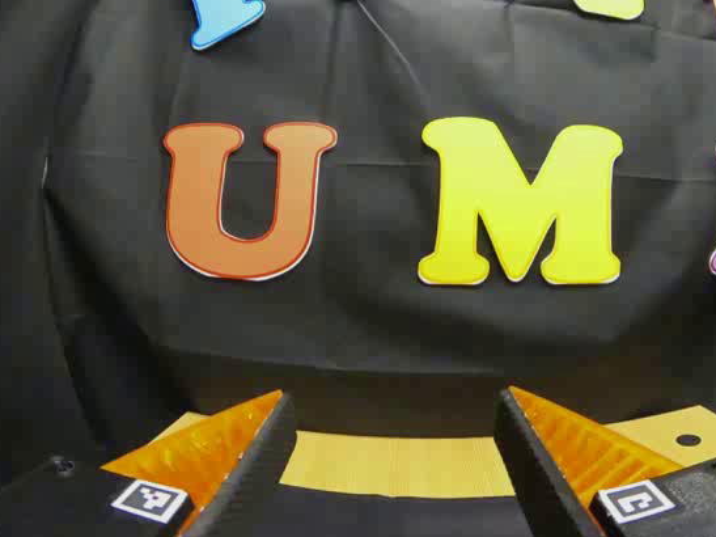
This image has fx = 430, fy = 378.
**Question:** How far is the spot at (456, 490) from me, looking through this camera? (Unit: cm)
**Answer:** 51.4cm from the camera.

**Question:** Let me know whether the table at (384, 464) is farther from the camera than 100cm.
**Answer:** No

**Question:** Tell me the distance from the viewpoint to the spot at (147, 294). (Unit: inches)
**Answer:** Estimated at 26.7in.

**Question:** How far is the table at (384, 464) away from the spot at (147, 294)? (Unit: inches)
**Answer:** approx 20.1in

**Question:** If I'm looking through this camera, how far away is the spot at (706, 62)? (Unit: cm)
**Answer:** 49.7cm, roughly.

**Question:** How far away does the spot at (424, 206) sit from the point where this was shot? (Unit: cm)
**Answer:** I'd say 60.6cm.

